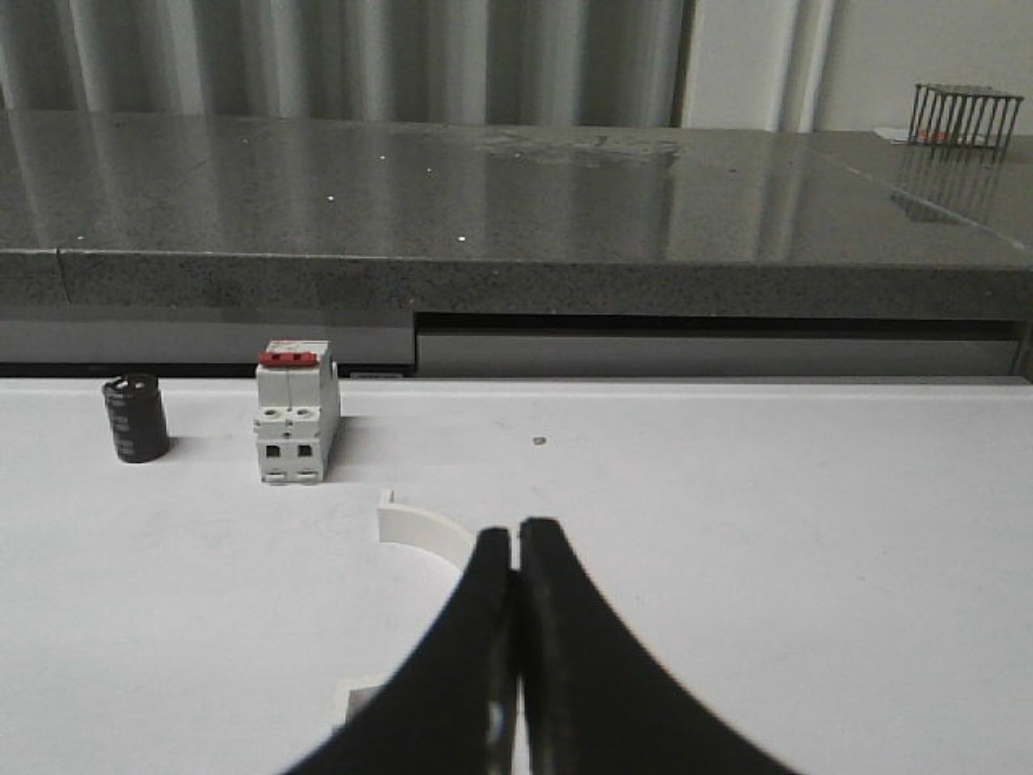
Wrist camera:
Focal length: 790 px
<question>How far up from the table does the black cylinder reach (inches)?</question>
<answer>1.9 inches</answer>
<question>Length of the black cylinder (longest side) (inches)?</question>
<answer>2.1 inches</answer>
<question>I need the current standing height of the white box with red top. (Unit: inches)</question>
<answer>2.8 inches</answer>
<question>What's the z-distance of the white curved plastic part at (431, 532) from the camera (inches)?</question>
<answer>15.9 inches</answer>
